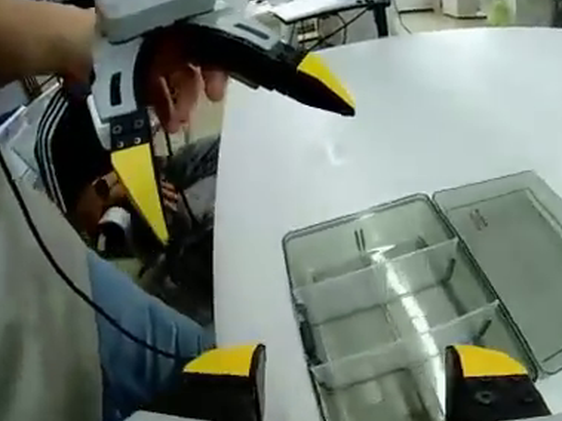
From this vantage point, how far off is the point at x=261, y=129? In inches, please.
18.5 in.
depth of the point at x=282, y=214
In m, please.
0.322 m.
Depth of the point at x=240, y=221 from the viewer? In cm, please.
33.2 cm.
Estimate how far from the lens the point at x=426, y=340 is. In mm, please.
156 mm.
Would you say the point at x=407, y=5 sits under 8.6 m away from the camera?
Yes.
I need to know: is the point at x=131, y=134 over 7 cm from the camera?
Yes.
